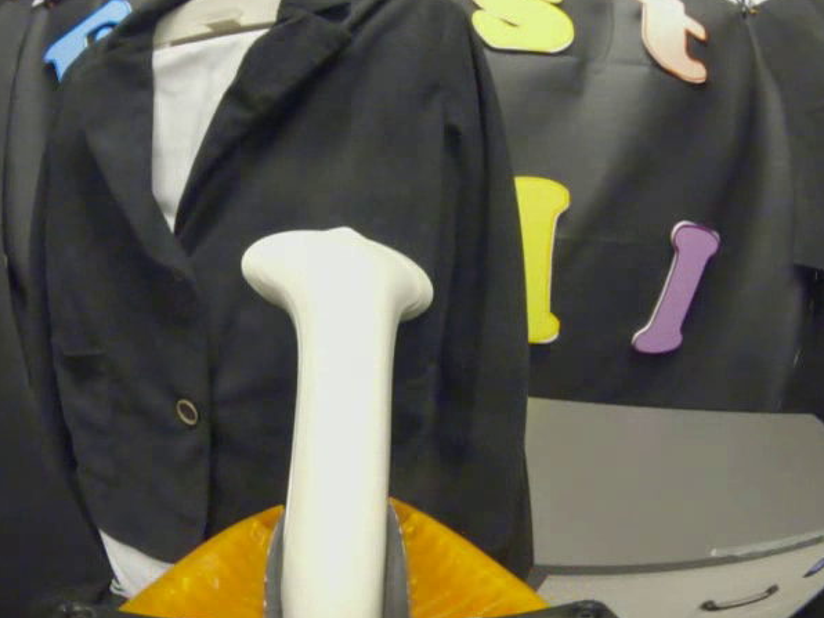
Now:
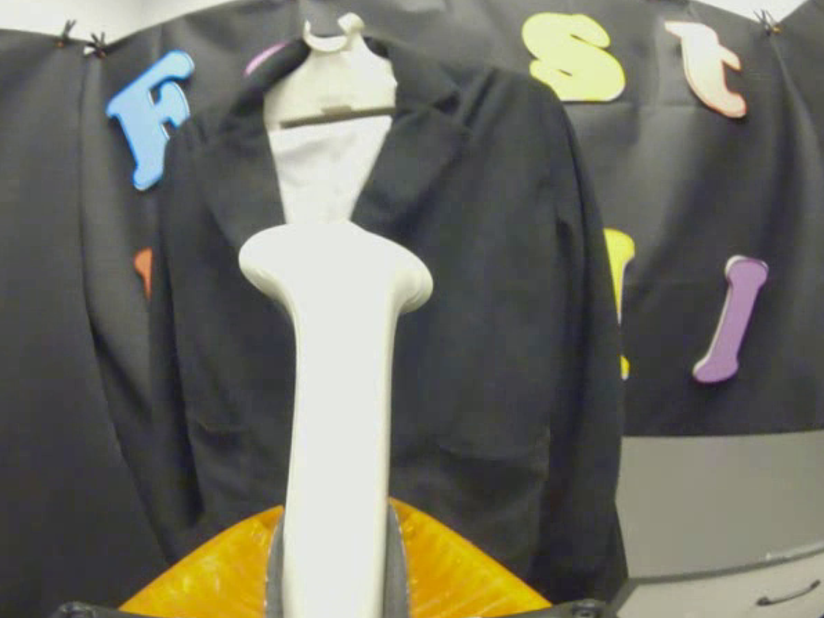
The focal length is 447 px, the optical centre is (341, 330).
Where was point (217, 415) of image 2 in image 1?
[76, 338]
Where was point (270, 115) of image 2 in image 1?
[160, 36]
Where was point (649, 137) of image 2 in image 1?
[595, 92]
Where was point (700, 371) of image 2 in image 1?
[639, 339]
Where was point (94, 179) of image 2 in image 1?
[24, 123]
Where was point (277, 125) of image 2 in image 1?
[166, 44]
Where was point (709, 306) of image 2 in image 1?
[652, 271]
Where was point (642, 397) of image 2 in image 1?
[573, 362]
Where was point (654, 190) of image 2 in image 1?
[597, 144]
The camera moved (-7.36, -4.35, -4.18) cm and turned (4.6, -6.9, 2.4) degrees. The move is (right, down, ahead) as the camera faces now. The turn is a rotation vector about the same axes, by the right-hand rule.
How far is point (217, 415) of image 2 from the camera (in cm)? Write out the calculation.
In image 1: (76, 338)
Lens distortion: too large to triangulate
Depth: about 42.3 cm
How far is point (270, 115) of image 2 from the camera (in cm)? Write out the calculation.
In image 1: (160, 36)
Lens distortion: too large to triangulate
Depth: about 38.4 cm
